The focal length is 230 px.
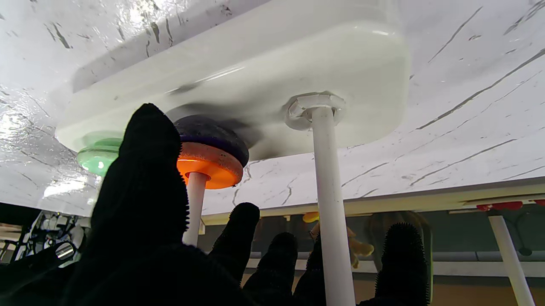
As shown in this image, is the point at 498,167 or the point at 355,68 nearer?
the point at 355,68

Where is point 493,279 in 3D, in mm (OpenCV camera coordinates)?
(425, 219, 420)

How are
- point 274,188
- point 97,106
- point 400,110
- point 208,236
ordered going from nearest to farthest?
point 400,110 < point 97,106 < point 274,188 < point 208,236

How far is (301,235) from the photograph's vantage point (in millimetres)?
654

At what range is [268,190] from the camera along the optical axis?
35.1 centimetres

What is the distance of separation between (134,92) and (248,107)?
2.30 inches

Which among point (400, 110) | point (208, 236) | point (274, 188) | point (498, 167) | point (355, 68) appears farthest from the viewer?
point (208, 236)

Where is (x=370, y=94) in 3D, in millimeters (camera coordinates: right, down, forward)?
(45, -28, 98)

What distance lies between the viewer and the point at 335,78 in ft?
0.299

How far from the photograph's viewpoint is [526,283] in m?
0.392

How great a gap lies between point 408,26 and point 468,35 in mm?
30

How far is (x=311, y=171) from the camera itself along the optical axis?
0.896ft

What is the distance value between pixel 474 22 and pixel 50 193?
627 millimetres

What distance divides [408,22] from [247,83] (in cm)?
7.9

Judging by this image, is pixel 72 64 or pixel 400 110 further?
pixel 72 64

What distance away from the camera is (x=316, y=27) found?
78 mm

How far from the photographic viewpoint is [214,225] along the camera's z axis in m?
0.845

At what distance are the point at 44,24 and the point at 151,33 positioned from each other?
0.054 meters

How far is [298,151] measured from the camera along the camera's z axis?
150mm

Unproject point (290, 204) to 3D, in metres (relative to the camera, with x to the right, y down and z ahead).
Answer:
(0.048, 0.080, 0.421)

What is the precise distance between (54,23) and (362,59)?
14.8cm

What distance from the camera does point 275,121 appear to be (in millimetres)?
121

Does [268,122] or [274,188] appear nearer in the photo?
[268,122]
